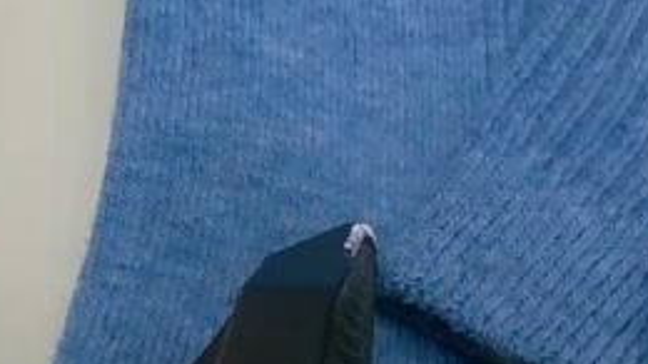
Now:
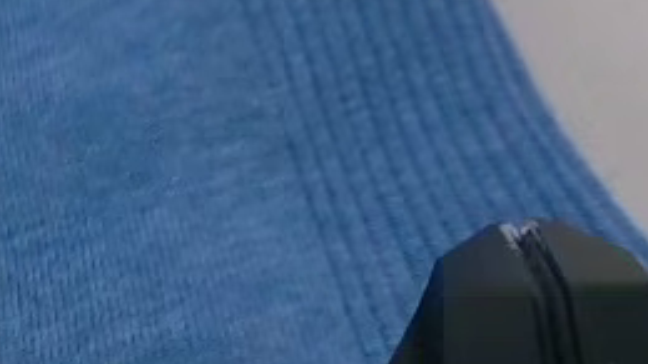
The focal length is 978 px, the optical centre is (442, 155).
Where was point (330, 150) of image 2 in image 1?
out of view
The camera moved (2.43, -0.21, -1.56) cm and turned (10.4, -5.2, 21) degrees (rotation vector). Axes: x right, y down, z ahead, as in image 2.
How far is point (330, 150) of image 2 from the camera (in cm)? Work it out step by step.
Same point in image 1: out of view, so can't triangulate
Estimated depth ≈ 13.1 cm
